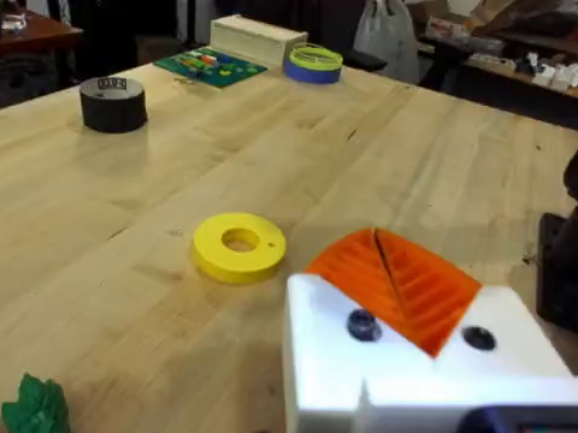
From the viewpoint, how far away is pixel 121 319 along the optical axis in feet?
1.12

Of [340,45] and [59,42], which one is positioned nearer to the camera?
[59,42]

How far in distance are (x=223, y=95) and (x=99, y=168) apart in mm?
309

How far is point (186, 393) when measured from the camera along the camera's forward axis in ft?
0.99

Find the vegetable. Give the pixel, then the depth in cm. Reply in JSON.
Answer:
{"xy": [36, 403], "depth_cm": 25.3}

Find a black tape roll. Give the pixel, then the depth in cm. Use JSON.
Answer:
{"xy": [111, 104], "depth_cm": 56.5}

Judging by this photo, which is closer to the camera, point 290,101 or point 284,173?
point 284,173

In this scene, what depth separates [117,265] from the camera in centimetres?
39.0

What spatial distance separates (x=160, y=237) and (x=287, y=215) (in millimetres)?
142

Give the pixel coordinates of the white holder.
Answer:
(416,361)

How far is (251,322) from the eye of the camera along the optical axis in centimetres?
36.1

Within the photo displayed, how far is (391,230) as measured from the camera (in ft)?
1.65

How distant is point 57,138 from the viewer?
555 millimetres

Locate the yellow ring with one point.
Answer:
[239,247]

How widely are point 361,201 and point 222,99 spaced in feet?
1.10

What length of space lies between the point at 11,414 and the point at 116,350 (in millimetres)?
78

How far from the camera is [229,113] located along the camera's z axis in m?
0.70

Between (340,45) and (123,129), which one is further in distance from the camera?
(340,45)

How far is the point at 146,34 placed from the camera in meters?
2.50

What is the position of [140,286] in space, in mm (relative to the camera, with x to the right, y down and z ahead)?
(-129, 61, 373)

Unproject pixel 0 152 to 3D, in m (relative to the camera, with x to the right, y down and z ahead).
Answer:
(-0.345, -0.077, 0.510)
